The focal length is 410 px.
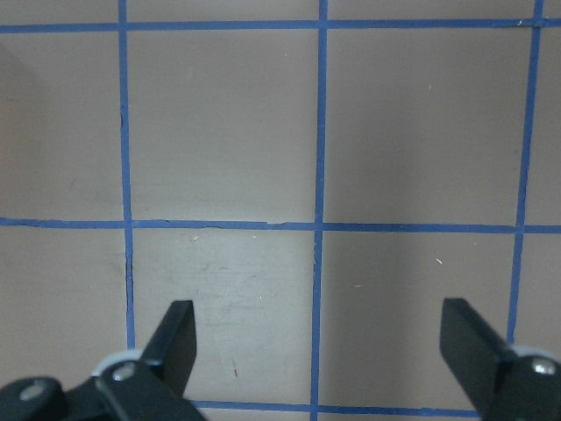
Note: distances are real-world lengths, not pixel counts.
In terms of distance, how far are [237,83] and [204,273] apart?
23.6 cm

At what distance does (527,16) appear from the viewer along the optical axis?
0.465m

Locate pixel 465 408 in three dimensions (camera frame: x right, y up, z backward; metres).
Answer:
(0.222, -0.249, -0.511)

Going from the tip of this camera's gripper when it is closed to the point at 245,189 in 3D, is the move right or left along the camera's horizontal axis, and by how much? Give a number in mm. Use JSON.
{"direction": "left", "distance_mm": 63}

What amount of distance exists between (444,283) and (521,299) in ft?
0.310

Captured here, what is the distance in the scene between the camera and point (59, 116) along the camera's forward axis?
1.661ft

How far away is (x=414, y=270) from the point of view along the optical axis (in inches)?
19.68

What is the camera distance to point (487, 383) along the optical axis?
109 millimetres

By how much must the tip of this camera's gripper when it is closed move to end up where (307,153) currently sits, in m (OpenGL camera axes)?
(0.012, 0.105, -0.335)

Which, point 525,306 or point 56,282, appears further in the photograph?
point 56,282

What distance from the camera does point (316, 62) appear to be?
48.3 cm

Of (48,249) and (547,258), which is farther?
(48,249)

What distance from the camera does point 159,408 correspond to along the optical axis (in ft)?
0.261

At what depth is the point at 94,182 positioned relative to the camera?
0.513m

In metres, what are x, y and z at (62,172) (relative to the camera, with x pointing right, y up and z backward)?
(-0.282, 0.046, -0.513)

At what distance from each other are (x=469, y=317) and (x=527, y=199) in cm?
42.6

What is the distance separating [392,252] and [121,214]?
0.340 m

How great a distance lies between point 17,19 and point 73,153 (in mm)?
174

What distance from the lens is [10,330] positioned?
539 millimetres

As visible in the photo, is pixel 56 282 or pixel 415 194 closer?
pixel 415 194

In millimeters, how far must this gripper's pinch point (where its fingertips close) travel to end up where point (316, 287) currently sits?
356

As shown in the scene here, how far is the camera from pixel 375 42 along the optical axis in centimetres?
47.7

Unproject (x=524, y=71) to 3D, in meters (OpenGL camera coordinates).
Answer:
(0.273, 0.159, -0.471)

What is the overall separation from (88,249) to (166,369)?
46.6 centimetres

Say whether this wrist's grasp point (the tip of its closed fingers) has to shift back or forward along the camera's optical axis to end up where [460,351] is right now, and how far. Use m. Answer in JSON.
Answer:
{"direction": "back", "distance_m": 0.032}
